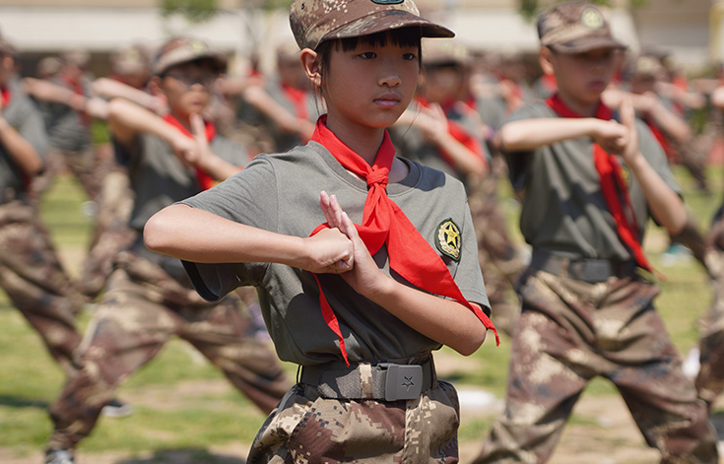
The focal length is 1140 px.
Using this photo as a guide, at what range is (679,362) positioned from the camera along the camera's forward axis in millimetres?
4694

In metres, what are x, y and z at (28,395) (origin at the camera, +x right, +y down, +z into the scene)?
(-2.31, 1.13, 8.00)

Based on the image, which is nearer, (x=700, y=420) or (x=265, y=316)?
(x=265, y=316)

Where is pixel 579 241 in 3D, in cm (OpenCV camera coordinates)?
(92, 4, 478)

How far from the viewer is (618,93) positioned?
225 inches

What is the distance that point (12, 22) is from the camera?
29129 millimetres

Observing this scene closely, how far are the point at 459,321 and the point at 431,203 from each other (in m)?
0.35

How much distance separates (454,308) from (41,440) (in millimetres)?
4559

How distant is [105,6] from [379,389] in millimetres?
27796

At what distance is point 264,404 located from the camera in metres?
5.85

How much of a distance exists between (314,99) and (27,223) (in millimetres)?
4701

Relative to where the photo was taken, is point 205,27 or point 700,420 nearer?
point 700,420

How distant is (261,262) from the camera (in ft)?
9.15

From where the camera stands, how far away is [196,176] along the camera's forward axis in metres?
5.95

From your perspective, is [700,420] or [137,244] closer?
[700,420]

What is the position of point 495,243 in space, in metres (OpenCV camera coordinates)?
(1.18, 0.10, 9.98)

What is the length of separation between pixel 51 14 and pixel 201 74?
81.2 ft

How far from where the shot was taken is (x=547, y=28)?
4.92 metres

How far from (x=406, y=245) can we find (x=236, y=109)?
13.4 meters

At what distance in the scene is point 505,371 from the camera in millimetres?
8508

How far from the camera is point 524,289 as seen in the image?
4.89m

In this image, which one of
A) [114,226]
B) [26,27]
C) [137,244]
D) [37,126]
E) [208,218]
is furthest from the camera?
[26,27]

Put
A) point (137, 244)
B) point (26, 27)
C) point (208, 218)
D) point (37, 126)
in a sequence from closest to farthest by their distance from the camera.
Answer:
point (208, 218), point (137, 244), point (37, 126), point (26, 27)
